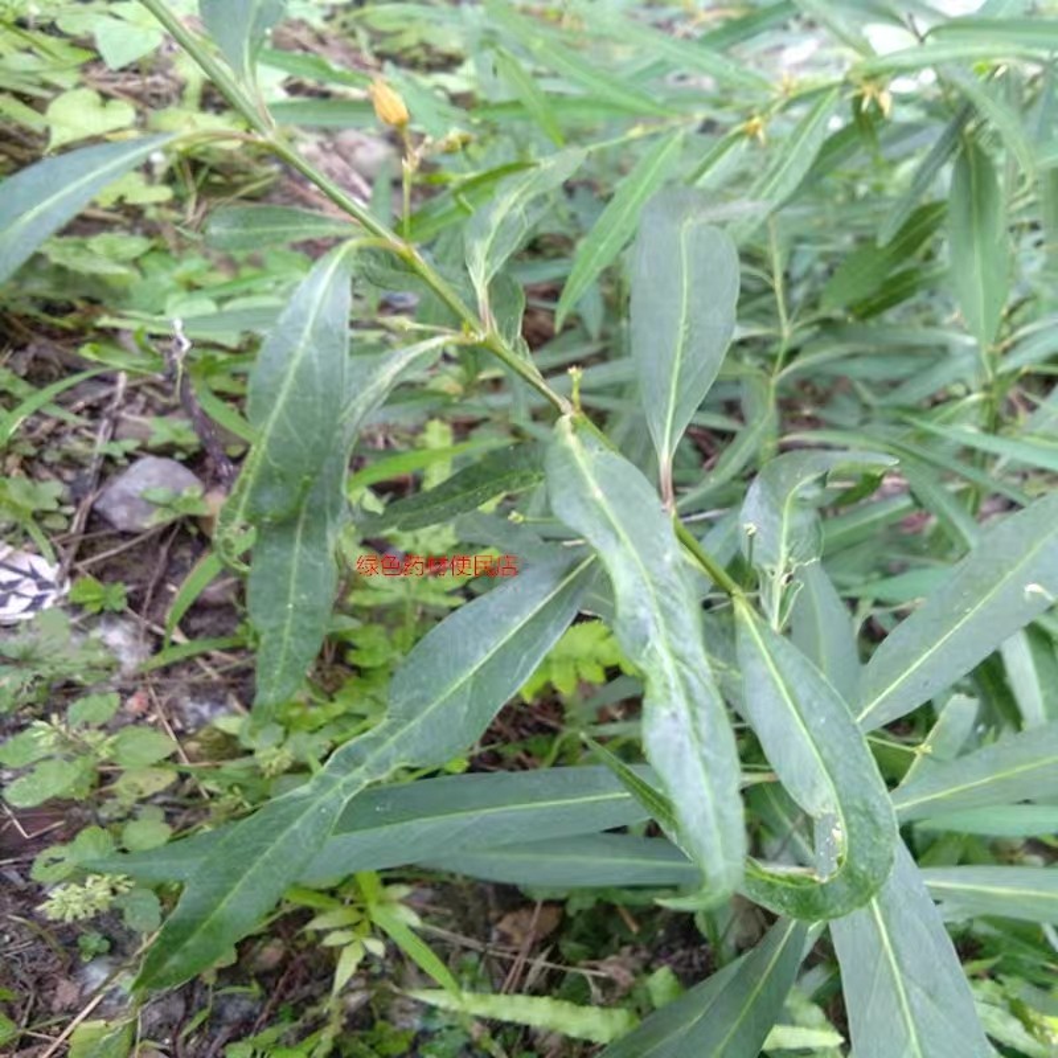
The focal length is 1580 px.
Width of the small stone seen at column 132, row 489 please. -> ~2.2 cm.
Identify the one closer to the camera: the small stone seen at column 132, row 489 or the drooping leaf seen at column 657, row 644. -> The drooping leaf.
